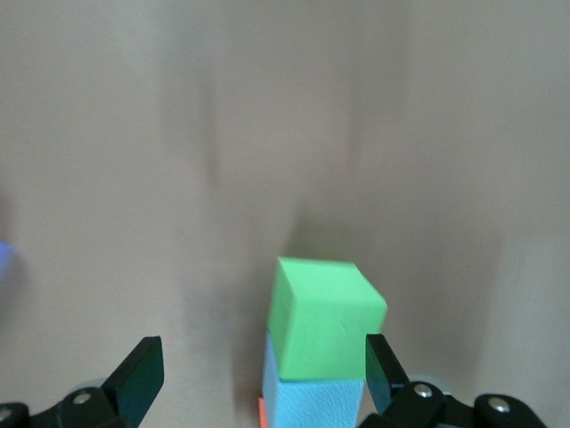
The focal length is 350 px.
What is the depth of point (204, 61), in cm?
21.6
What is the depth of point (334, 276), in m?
0.241
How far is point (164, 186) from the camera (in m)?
0.233
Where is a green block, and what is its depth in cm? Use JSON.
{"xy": [325, 309], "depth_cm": 20.5}
